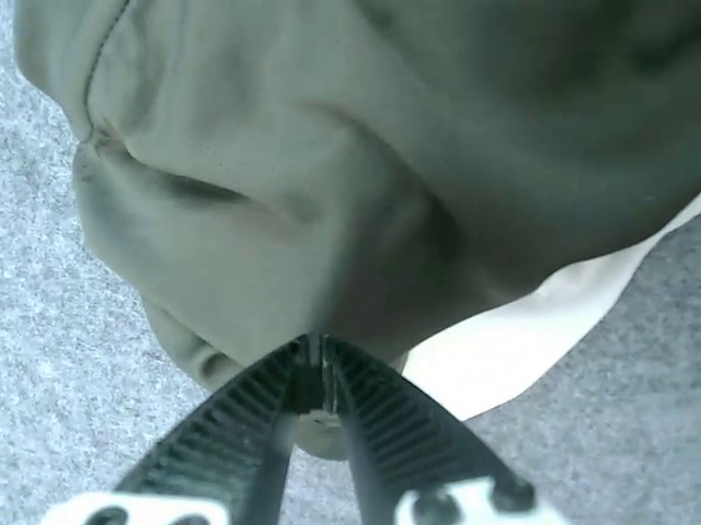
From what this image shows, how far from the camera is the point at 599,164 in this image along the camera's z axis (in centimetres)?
12.0

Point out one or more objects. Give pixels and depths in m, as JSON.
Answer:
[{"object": "olive shirt", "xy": [328, 163], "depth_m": 0.109}]

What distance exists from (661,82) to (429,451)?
4.28 inches

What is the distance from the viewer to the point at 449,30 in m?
0.109

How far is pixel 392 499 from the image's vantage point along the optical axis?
0.249ft

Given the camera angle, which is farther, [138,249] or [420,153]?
[138,249]

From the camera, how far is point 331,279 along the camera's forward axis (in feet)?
0.391

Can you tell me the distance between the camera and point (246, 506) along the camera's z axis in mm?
74

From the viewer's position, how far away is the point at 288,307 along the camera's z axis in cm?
12.7

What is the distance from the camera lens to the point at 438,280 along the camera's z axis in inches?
4.86

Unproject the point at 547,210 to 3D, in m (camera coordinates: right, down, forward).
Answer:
(0.046, -0.012, 0.114)

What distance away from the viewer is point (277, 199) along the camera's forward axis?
0.382 ft

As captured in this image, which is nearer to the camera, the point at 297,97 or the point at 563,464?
the point at 297,97

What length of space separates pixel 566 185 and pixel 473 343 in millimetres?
61

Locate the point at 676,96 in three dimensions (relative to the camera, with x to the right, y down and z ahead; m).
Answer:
(0.083, -0.042, 0.125)

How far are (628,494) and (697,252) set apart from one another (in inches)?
3.91

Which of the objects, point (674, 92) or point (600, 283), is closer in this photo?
point (674, 92)

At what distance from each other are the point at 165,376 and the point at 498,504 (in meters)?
0.184
